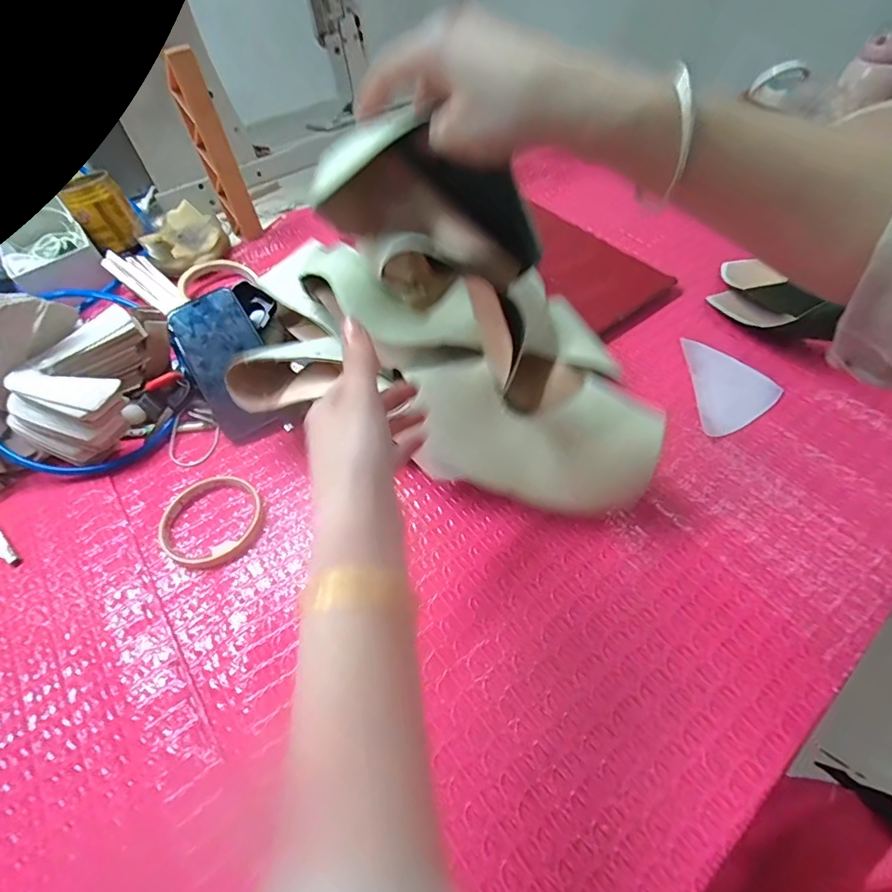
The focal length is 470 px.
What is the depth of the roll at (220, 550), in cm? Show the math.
Opposite edges: (159, 521), (263, 521)
Actual size: about 9.0 cm
Size in pixels = 263 - 159 = 104 px
Depth = focal length * actual size / size in pixels = 470 * 9.0 / 104 = 40.7 cm
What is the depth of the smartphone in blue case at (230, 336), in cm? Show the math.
Opposite edges: (211, 292), (267, 434)
Actual size: about 15.7 cm
Size in pixels = sqrt((267 - 211)^2 + (434 - 292)^2) = 153 px
Depth = focal length * actual size / size in pixels = 470 * 15.7 / 153 = 48.2 cm
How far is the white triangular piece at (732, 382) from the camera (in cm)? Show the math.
Opposite edges: (693, 388), (782, 388)
Actual size: about 8.9 cm
Size in pixels = 782 - 693 = 89 px
Depth = focal length * actual size / size in pixels = 470 * 8.9 / 89 = 47.0 cm
